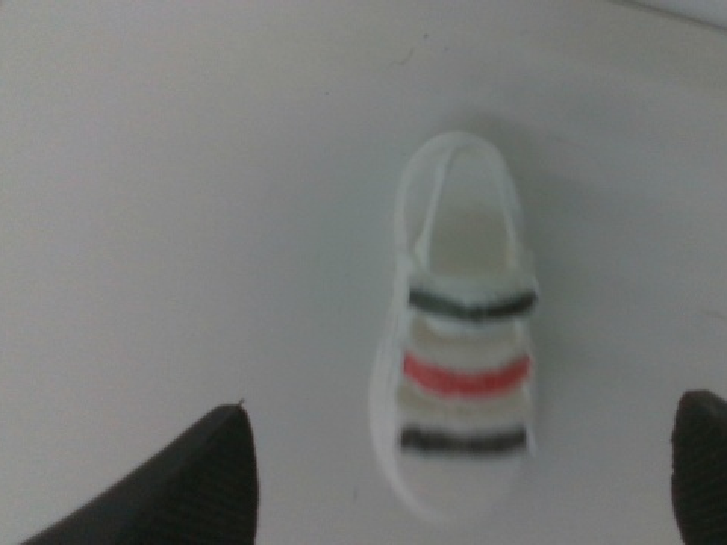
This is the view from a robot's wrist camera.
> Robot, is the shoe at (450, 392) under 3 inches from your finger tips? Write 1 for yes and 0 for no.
0
